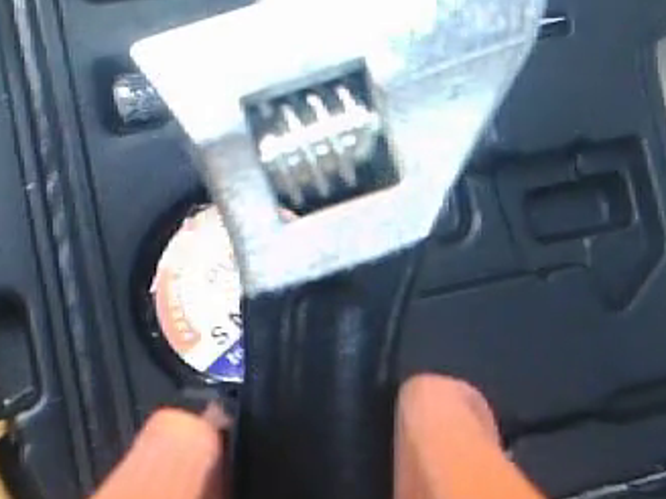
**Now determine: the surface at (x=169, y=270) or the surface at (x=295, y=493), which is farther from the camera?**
The surface at (x=169, y=270)

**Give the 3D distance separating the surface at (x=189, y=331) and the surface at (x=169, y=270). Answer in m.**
0.017 metres

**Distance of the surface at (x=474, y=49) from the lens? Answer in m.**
0.115 metres

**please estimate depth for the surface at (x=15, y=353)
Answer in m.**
0.267 metres

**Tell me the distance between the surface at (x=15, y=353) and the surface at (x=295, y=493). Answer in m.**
0.170 metres

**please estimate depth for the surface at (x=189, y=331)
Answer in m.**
0.271 metres

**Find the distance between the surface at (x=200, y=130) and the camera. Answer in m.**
0.109 metres

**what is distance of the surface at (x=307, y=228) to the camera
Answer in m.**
0.114 metres

